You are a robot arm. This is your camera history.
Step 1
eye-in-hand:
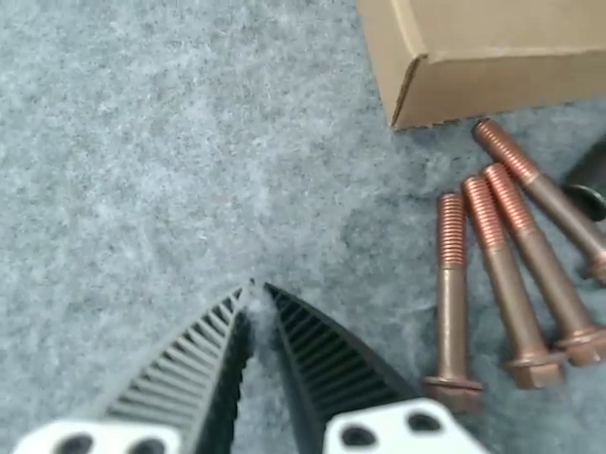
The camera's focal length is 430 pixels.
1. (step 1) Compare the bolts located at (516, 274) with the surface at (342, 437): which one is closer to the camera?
Looks like the surface at (342, 437).
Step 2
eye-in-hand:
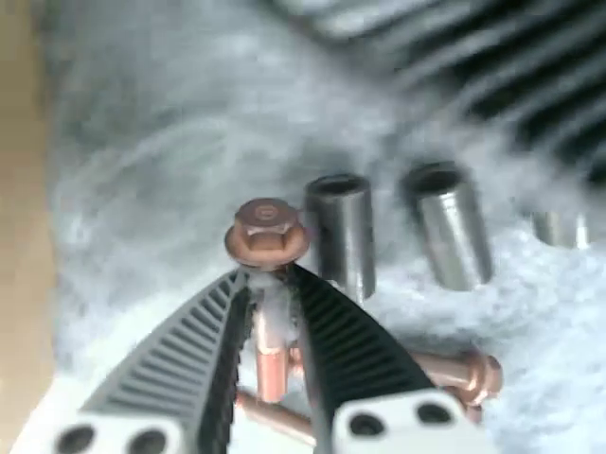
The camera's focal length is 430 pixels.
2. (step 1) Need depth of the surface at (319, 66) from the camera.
Close to 6.9 inches.
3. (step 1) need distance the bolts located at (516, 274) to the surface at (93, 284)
I get 5.9 inches.
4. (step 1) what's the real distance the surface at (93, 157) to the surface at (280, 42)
Just about 3.5 inches.
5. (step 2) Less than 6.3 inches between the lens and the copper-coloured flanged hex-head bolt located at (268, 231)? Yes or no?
yes
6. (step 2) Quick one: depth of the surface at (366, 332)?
The camera is 3.9 inches from the surface at (366, 332).
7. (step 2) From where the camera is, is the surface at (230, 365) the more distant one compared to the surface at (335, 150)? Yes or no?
no
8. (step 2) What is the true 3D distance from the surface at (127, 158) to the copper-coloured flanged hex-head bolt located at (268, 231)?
I get 1.8 inches.
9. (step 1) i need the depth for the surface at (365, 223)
6.3 inches or so.
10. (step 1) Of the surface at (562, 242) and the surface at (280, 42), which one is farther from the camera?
It's the surface at (280, 42).
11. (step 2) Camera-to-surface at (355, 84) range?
That's 4.4 inches.
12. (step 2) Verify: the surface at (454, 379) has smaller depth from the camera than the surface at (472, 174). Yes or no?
no
